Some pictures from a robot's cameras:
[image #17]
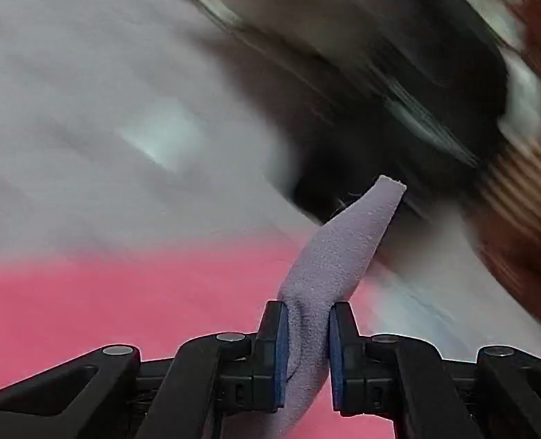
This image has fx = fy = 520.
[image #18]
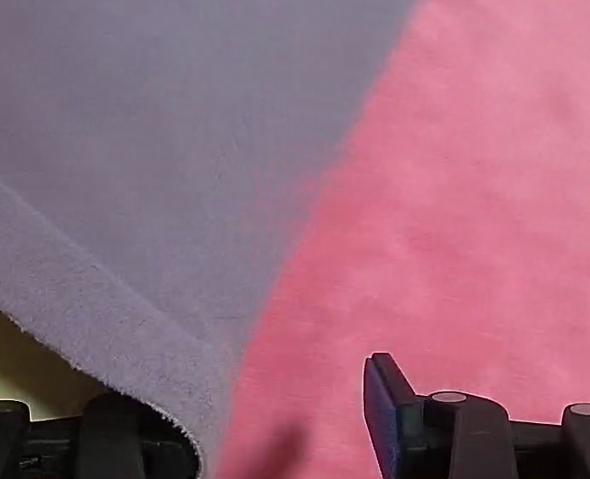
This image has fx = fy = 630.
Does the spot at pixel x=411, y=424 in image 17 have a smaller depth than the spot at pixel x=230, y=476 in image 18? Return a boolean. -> true
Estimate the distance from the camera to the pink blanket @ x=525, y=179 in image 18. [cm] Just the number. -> 29
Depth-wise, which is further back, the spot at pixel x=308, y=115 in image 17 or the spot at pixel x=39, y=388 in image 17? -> spot at pixel x=308, y=115 in image 17
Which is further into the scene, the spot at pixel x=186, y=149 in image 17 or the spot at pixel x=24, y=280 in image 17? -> spot at pixel x=186, y=149 in image 17
